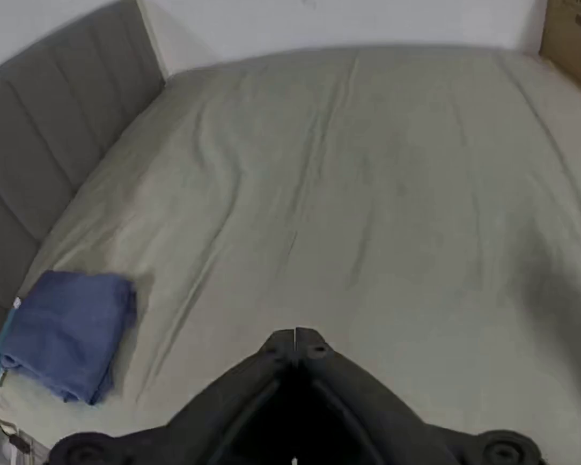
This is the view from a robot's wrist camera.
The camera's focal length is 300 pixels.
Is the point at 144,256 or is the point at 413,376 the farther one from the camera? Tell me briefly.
Looks like the point at 144,256.
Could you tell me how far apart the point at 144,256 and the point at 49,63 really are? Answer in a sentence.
My estimate is 52.2 cm.
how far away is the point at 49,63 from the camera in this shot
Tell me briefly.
About 47.6 cm from the camera.
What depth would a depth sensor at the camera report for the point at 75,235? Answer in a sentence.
It's 50.7 cm away.
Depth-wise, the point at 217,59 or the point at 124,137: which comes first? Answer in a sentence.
The point at 124,137 is in front.
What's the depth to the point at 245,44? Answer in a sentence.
It's roughly 94.7 cm from the lens.
